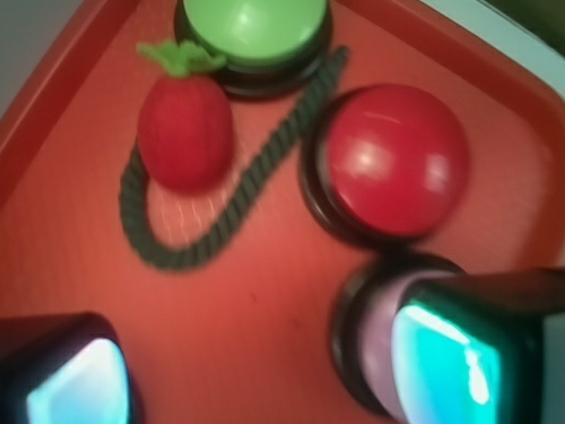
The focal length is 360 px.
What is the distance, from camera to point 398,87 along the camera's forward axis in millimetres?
172

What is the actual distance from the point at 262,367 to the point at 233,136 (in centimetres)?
11.9

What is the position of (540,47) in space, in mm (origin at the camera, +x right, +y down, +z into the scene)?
(169, -107, 225)

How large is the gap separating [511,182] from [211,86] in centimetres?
17.7

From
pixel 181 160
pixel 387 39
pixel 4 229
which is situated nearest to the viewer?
pixel 181 160

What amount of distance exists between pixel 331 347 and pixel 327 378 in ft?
0.060

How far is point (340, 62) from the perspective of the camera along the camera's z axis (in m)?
0.195

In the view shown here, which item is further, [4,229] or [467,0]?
[467,0]

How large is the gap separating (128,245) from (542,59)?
0.915 feet

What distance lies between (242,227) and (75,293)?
0.094 meters

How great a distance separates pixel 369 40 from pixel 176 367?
211 millimetres

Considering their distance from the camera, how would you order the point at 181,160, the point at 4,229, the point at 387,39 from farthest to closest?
1. the point at 387,39
2. the point at 4,229
3. the point at 181,160

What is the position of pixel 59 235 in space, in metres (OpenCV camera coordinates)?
(-0.118, 0.013, 0.181)

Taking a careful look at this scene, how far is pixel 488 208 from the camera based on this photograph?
8.11 inches

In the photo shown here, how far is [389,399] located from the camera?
0.520 feet

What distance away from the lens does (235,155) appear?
0.633ft

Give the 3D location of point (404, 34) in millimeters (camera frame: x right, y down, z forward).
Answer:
(71, -104, 208)

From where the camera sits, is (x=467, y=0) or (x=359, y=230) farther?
(x=467, y=0)

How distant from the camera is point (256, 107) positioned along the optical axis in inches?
7.74

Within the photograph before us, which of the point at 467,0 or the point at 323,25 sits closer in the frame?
the point at 323,25

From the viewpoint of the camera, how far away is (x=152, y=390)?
17.9 centimetres

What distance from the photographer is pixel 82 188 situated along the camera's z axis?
18.5 cm

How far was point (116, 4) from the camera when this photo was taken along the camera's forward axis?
18.6 cm
